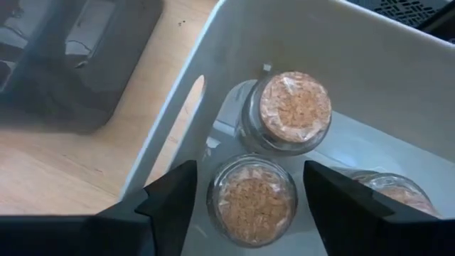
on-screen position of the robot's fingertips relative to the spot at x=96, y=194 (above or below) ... above
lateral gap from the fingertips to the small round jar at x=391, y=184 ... 6.4 centimeters right
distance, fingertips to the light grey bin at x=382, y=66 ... 7.4 centimeters
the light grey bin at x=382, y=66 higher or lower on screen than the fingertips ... higher
